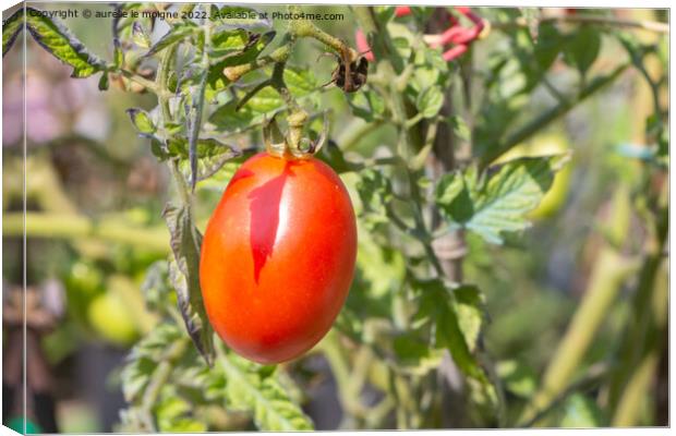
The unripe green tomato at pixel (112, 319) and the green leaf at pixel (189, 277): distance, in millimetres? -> roughly 407 millimetres
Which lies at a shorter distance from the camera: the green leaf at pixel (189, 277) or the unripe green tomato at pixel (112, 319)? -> The green leaf is nearer.
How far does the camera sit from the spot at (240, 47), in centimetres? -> That's 55.0 centimetres.
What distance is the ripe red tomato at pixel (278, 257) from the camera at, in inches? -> Estimated at 21.2 inches.
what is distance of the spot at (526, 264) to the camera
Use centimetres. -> The spot at (526, 264) sits about 120.2 centimetres away.
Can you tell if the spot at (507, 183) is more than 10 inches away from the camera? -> Yes
